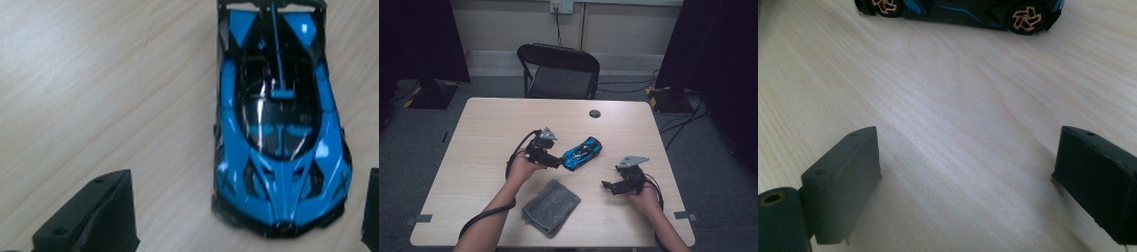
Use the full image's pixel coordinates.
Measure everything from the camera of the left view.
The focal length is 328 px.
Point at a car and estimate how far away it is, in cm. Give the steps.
Pixel: (281, 135)
Edge pixels: (217, 113), (337, 113)
Apparent span = 337 - 217 = 120 px
True span ≈ 6.3 cm
Distance from the camera = focal length · true span / apparent span = 328 · 6.3 / 120 = 17.2 cm
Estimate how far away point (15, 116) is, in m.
0.193
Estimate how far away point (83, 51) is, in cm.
22.2
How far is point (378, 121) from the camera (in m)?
0.201
